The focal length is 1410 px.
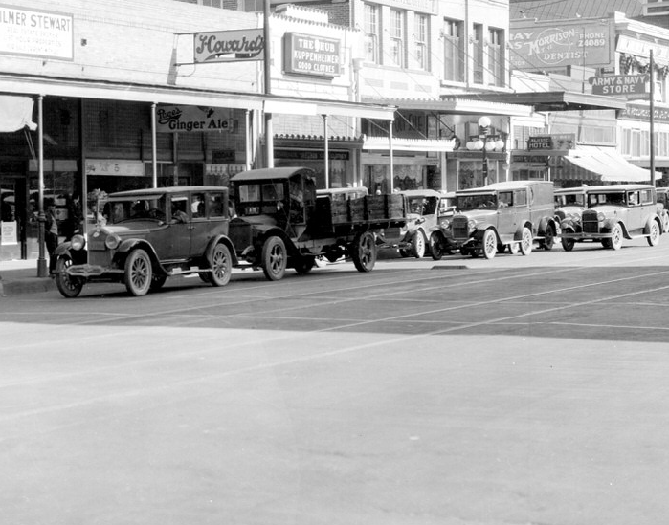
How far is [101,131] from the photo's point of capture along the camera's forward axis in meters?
34.1

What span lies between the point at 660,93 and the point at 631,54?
367 cm

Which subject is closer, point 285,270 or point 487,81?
point 285,270

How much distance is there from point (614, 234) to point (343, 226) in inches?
543

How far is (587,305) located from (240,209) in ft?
30.8

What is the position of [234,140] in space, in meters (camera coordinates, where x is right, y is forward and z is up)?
(-2.77, 39.36, 3.42)

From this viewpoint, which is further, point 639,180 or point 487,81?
point 639,180

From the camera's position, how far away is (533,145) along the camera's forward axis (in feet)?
196

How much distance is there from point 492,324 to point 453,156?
34.6 m

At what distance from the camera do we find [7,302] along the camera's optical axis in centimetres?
2244

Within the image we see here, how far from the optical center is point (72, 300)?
75.0 feet

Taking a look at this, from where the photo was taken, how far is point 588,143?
221 feet

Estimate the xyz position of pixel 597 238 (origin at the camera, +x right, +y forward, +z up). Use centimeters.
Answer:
(731, 4027, 69)

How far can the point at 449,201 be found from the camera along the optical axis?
35976 mm

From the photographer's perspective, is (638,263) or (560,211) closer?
(638,263)

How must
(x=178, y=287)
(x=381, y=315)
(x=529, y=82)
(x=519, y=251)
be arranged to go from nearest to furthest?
(x=381, y=315)
(x=178, y=287)
(x=519, y=251)
(x=529, y=82)

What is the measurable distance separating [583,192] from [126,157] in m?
14.4

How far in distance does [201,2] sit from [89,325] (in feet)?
107

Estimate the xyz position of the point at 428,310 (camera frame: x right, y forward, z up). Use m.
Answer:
(1.26, 19.44, -0.64)

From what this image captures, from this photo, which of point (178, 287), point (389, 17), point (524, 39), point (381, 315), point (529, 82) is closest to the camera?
point (381, 315)

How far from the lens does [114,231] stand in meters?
23.4

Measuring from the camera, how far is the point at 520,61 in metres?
78.8

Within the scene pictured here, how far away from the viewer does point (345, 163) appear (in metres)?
45.0
